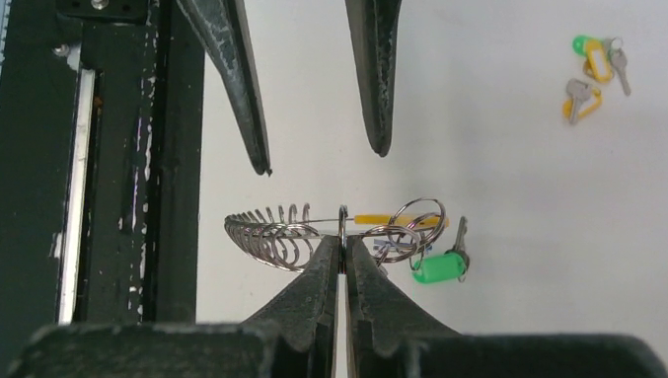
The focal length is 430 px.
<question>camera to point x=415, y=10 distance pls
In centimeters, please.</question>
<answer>Point x=415, y=10 sits about 42.9 centimeters away.</answer>
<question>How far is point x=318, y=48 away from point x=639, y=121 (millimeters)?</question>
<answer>Best guess: 352 millimeters.</answer>
